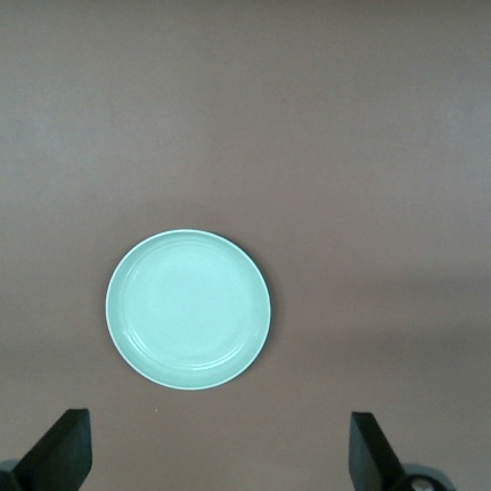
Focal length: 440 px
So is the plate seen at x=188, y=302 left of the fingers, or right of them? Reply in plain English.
That's left.
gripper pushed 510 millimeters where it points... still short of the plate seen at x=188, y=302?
No
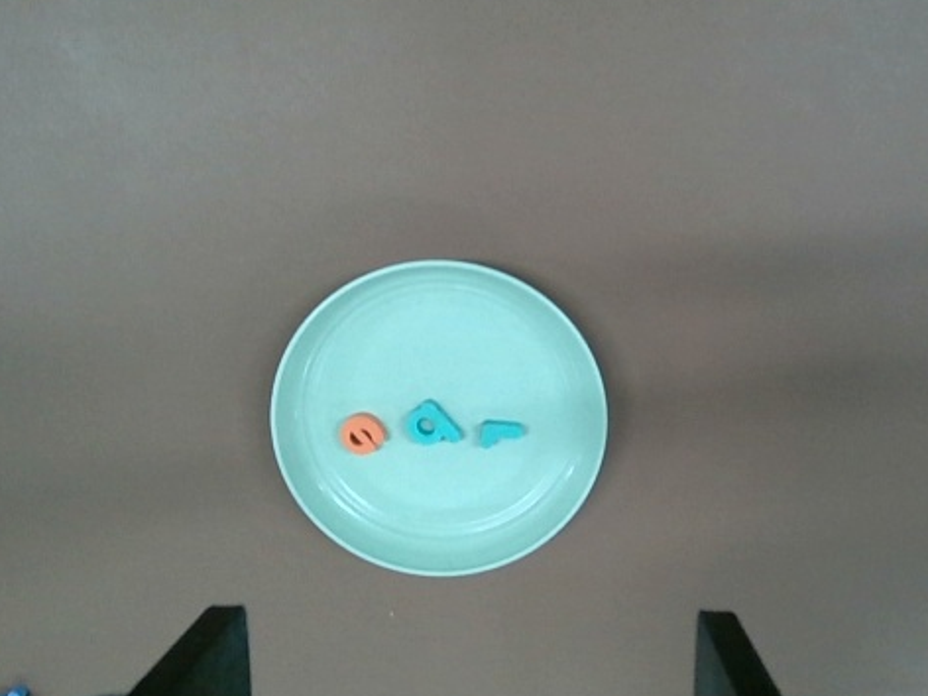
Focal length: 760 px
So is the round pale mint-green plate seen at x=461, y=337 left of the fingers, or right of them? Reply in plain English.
That's left.
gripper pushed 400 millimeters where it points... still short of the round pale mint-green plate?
No
